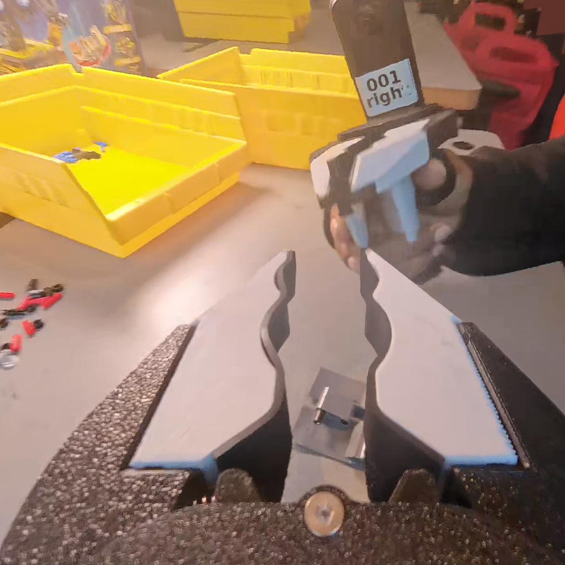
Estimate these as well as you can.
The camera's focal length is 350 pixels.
- Does the gap between the lens and the spot at (385, 344) exceed 4.8cm?
- Yes.
- Need depth of the spot at (387, 321) from the camera. (Unit: centimetres)
- 9.4cm, roughly.
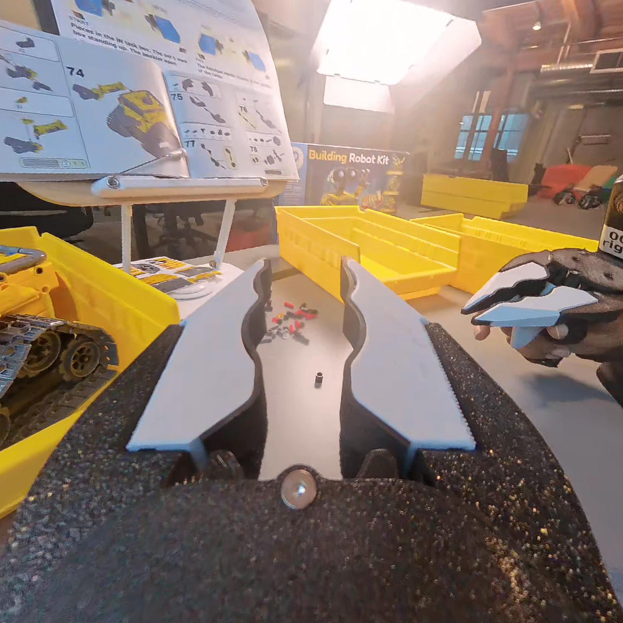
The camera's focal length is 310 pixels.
- Does the gap between the lens and the spot at (51, 13) exceed 10cm?
- Yes.
- Need depth of the spot at (460, 240) from the camera. (Unit: centimetres)
- 50.0cm, roughly.
